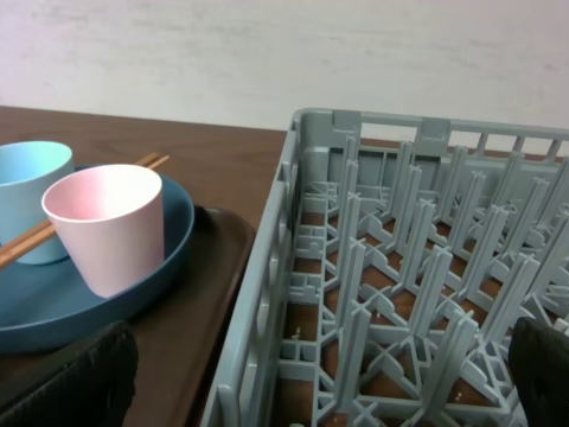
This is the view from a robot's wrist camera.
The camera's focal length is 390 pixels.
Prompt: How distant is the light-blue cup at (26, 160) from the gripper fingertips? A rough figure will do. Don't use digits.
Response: thirteen inches

